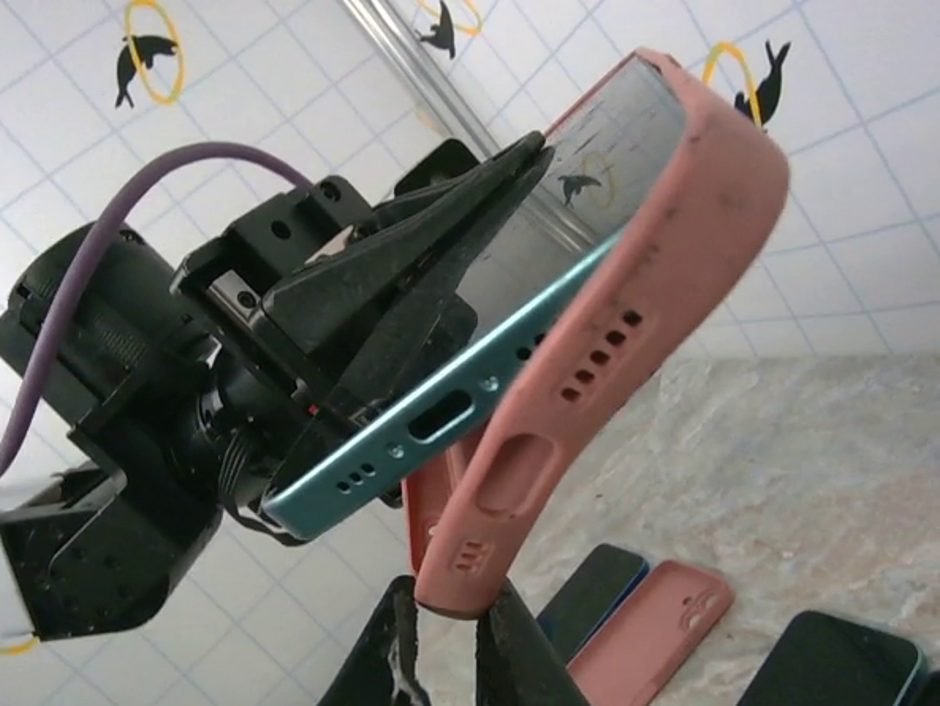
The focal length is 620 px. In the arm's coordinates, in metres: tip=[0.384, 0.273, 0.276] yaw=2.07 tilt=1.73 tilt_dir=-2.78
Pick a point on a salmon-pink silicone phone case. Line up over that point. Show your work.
Salmon-pink silicone phone case: pixel (638, 301)
Spot straight below the gripper: below the image
Error right in the image: about 0.045 m
Error up in the image: about -0.020 m, after correcting for the viewing angle (in raw pixels, the point is above the landing spot)
Image right, in the arm's axes = (cos(yaw), sin(yaw)) = (cos(2.07), sin(2.07)) = (-0.479, 0.878)
Image up, in the arm's axes = (-sin(yaw), cos(yaw)) = (-0.878, -0.479)
Move = error right * image right + error up * image up = 0.045 * (-0.479, 0.878) + (-0.020) * (-0.878, -0.479) = (-0.004, 0.049) m
New position = tip + move = (0.384, 0.273) + (-0.004, 0.049) = (0.380, 0.322) m
Length of the move = sqrt((-0.004)^2 + 0.049^2) = 0.049 m
Already lined up (within 0.02 m)? 0.049 >= 0.02, so no
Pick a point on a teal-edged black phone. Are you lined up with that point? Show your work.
Teal-edged black phone: pixel (434, 421)
Spot straight below the gripper: below the image
Error right in the image: about 0.015 m
Error up in the image: about 0.008 m
Image right, in the arm's axes = (cos(yaw), sin(yaw)) = (cos(2.07), sin(2.07)) = (-0.479, 0.878)
Image up, in the arm's axes = (-sin(yaw), cos(yaw)) = (-0.878, -0.479)
Move = error right * image right + error up * image up = 0.015 * (-0.479, 0.878) + 0.008 * (-0.878, -0.479) = (-0.014, 0.009) m
New position = tip + move = (0.384, 0.273) + (-0.014, 0.009) = (0.370, 0.282) m
Length of the move = sqrt((-0.014)^2 + 0.009^2) = 0.017 m
Lined up (within 0.02 m)? 0.017 < 0.02, so yes
